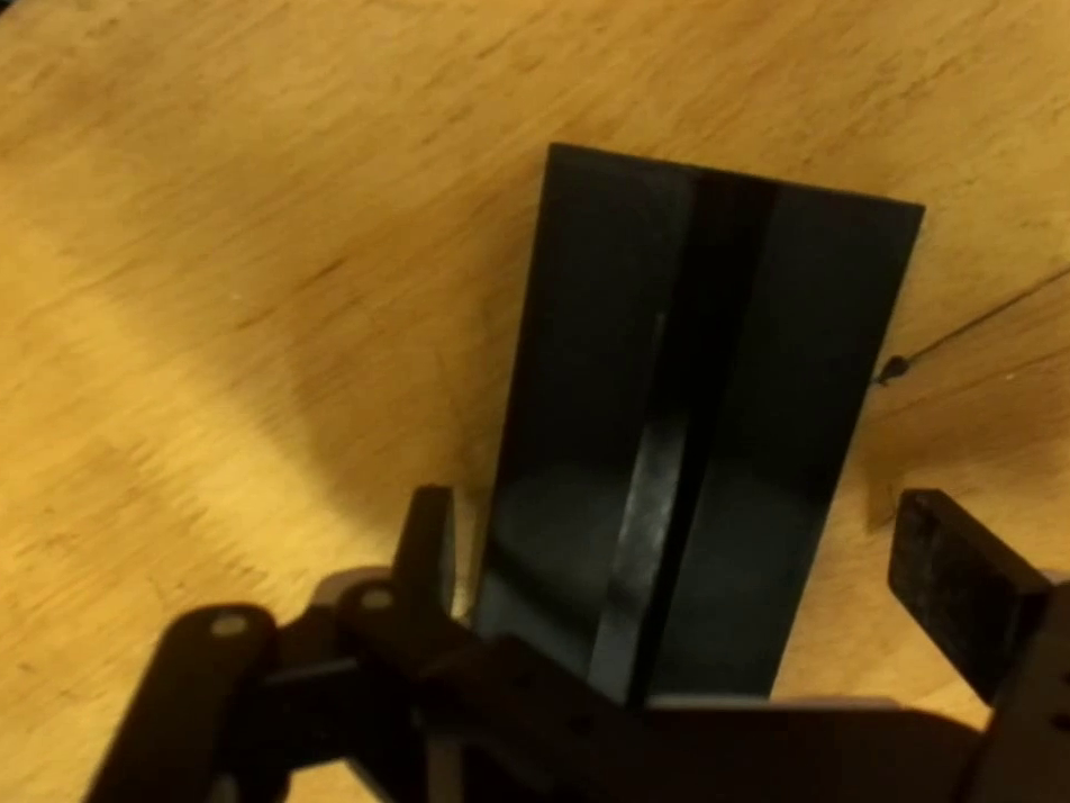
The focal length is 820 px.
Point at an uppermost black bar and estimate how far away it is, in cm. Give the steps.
Position in the image: (715, 278)
Edge pixels: (509, 407), (840, 466)
Apparent size = √((840 − 509)² + (466 − 407)²) = 336 px
Physical size ≈ 6.2 cm
Depth = focal length × physical size / apparent size = 820 × 6.2 / 336 = 15.1 cm
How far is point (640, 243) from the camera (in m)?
0.138
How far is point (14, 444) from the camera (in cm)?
17.3
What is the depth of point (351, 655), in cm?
11.1
